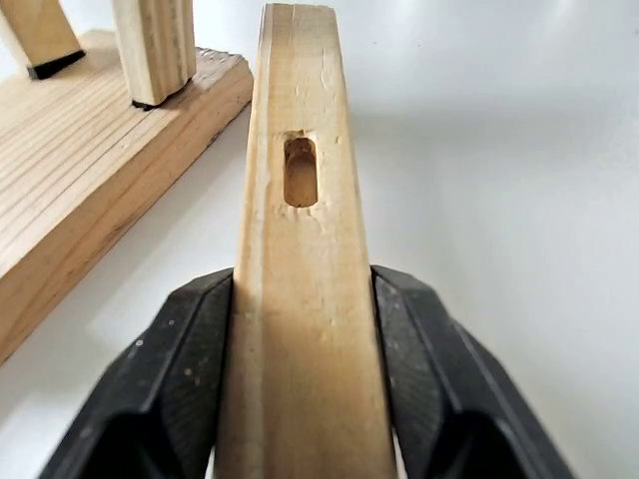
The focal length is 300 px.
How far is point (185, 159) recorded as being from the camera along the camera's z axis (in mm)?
169

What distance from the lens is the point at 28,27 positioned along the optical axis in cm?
16.8

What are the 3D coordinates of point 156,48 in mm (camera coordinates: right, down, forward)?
(-76, -103, 150)

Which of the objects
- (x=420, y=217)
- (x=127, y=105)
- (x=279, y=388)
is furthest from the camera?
(x=127, y=105)

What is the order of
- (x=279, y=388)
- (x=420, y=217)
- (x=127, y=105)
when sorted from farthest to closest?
1. (x=127, y=105)
2. (x=420, y=217)
3. (x=279, y=388)

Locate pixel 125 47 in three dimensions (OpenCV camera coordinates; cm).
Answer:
(-9.0, -10.2, 14.7)

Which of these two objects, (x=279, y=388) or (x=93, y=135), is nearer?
(x=279, y=388)

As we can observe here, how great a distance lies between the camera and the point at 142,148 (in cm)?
14.6

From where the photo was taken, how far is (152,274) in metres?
0.129

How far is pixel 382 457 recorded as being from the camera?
6.4 centimetres

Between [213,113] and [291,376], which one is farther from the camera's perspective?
[213,113]

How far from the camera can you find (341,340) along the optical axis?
76mm

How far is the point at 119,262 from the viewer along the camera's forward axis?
0.135 m

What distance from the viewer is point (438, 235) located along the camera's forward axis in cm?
12.6

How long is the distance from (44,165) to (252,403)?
0.152 metres

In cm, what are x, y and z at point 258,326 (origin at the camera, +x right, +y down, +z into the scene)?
(-1.3, 1.8, 7.8)

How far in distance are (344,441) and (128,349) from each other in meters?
0.048

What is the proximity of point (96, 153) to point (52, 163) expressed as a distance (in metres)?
0.020

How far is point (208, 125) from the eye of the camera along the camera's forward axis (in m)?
0.179

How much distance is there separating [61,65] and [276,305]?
0.757 ft

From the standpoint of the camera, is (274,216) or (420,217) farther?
(420,217)

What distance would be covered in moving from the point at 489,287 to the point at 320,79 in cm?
10.9

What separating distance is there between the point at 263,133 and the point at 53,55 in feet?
0.582
